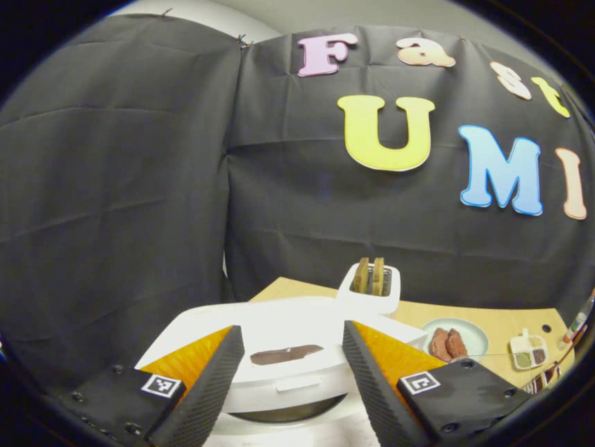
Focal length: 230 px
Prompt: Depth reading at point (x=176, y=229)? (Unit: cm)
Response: 76.9 centimeters

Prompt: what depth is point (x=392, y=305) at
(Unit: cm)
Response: 40.7 centimeters

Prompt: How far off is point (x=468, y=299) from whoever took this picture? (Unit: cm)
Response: 61.8 centimeters

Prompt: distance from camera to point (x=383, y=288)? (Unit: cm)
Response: 48.7 centimeters

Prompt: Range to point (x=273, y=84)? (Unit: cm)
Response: 85.8 centimeters

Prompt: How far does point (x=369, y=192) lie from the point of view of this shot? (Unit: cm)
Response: 75.9 centimeters

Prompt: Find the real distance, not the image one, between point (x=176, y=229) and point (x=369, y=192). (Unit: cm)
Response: 74.1 centimeters

